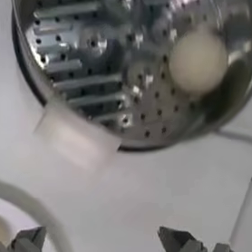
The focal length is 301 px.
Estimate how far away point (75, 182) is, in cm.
49.8
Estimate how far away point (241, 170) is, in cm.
55.5
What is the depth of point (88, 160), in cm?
31.0
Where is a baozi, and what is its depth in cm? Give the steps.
Location: (198, 57)
Edges: (179, 38), (216, 85)
Apparent size = √((216 − 179)² + (85 − 38)²) = 60 px
Actual size ≈ 7.5 cm
Depth = focal length × actual size ÷ apparent size = 301 × 7.5 ÷ 60 = 37.6 cm
